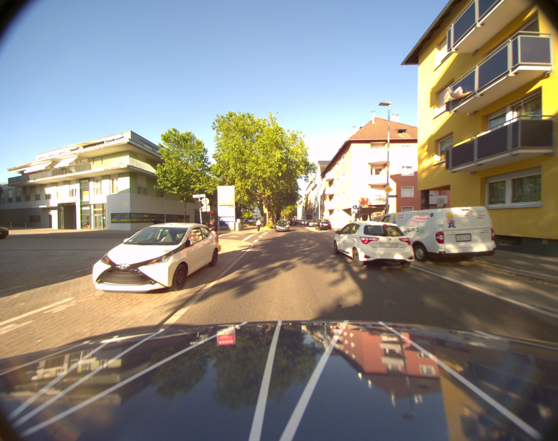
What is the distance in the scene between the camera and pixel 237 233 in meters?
23.8

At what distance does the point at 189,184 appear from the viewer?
29.8 metres

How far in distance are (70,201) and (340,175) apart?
43839 millimetres

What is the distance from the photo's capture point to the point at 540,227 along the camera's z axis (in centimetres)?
692

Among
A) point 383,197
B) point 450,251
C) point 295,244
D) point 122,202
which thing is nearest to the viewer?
point 450,251

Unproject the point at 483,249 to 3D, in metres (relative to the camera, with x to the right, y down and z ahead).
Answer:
(6.33, 0.83, 6.10)

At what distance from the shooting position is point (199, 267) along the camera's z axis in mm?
5426

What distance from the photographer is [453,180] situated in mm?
10415

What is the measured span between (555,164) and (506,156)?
1.32 m

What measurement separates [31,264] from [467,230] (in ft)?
48.6

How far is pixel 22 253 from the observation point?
31.2 ft

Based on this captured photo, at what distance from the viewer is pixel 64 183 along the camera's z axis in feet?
106

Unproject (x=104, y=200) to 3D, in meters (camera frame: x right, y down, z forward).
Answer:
(-25.53, -3.18, 28.45)

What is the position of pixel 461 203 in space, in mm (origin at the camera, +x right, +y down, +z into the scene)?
(9244, -978, 10015)

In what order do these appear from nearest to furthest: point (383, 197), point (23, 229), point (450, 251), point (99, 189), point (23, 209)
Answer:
point (450, 251), point (383, 197), point (99, 189), point (23, 229), point (23, 209)

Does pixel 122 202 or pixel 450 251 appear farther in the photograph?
pixel 122 202

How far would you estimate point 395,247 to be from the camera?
5.21 m

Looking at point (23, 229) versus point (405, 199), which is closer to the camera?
point (405, 199)

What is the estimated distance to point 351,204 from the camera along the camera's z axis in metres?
26.2

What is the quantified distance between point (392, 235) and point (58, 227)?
4943 centimetres

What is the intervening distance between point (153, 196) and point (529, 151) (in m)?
37.7

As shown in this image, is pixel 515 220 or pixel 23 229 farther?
pixel 23 229

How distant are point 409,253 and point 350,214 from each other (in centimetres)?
2592
